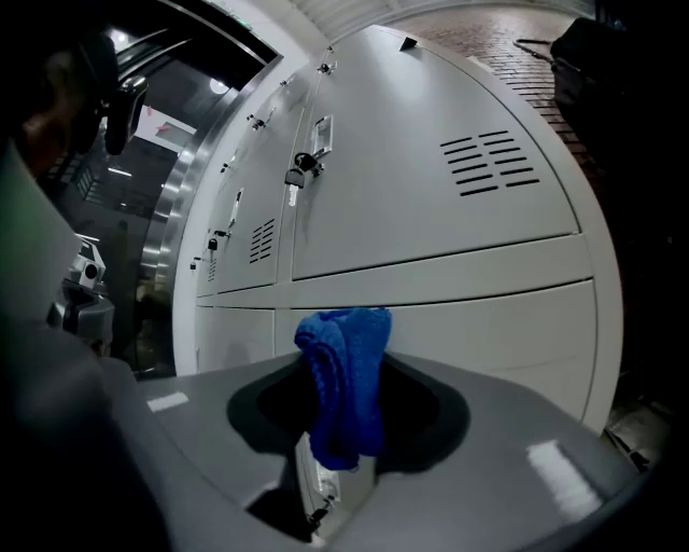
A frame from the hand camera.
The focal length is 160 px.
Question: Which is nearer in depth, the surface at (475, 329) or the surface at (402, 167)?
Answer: the surface at (475, 329)

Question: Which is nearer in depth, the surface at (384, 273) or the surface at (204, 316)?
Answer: the surface at (384, 273)

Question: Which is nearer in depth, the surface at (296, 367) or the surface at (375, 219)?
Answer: the surface at (296, 367)

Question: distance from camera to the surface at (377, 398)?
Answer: 77mm

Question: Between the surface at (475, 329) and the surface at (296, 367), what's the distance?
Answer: 105mm

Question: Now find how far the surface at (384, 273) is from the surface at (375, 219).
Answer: 47mm

